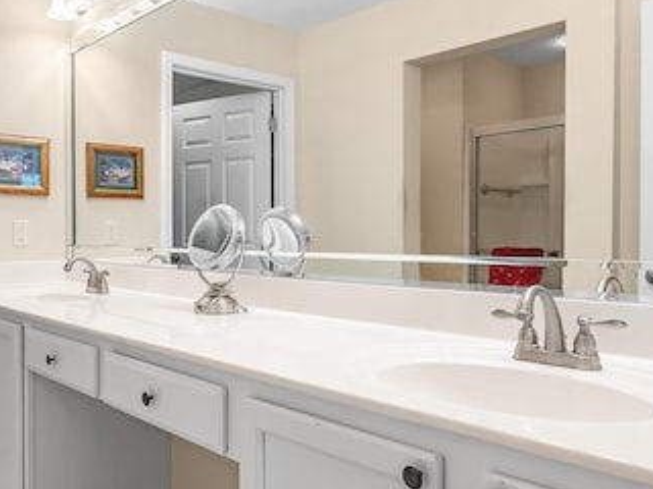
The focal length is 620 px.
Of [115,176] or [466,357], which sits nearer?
[466,357]

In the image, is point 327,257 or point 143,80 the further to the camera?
point 143,80

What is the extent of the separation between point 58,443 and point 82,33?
68.3 inches

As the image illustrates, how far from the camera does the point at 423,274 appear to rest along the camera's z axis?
5.02 feet

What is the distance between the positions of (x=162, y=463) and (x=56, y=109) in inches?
62.3

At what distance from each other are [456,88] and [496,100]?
0.36 ft

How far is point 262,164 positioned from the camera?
1892 mm

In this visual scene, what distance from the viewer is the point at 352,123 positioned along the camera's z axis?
166 cm

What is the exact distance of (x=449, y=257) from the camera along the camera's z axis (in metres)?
1.46

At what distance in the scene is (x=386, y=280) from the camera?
1.61 meters

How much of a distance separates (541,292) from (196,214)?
1.32 meters

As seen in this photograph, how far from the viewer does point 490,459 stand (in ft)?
2.62

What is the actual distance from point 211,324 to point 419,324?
0.51 metres

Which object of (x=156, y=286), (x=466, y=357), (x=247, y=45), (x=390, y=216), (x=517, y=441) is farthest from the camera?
(x=156, y=286)

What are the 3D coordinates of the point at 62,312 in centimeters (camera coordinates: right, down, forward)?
(-76, 19, 173)

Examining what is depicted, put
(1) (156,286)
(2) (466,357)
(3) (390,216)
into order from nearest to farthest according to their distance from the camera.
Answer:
(2) (466,357) → (3) (390,216) → (1) (156,286)

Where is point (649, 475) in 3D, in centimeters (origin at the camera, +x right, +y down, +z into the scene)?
(31, 22, 67)

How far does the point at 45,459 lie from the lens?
1826 millimetres

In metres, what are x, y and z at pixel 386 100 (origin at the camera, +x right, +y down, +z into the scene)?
(0.15, -0.37, 1.58)

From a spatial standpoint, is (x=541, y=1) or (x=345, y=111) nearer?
(x=541, y=1)

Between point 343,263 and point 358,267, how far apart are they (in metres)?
0.05

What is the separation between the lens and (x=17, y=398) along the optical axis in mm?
1831

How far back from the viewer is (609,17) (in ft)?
3.94
